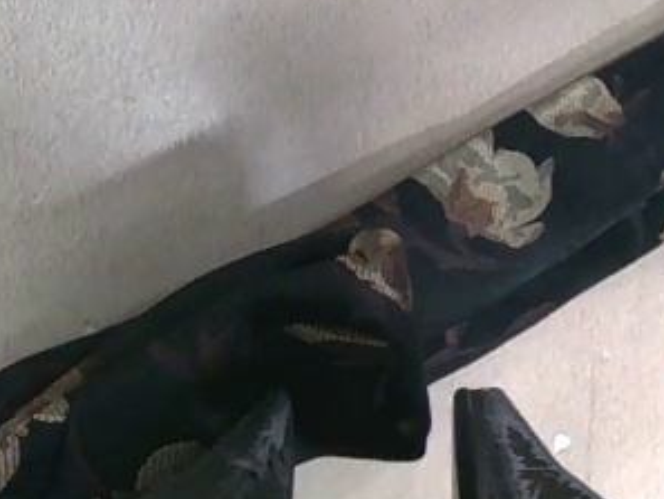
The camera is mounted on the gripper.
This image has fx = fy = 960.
> Looking at this photo, what's the depth of pixel column 452, row 79 (cm)? Answer in JSON.
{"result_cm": 18.7}
> If I drew a straight line from pixel column 571, row 155 to pixel column 620, row 453, how long would it be (cm)? Answer in JSON.
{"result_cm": 10.0}
> How far away from the viewer does pixel column 571, row 155 sit (cm)? Answer in JSON.
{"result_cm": 19.1}
> How far from pixel column 72, row 59 is pixel column 385, row 363 (cm)? Answer in JSON.
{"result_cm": 6.6}
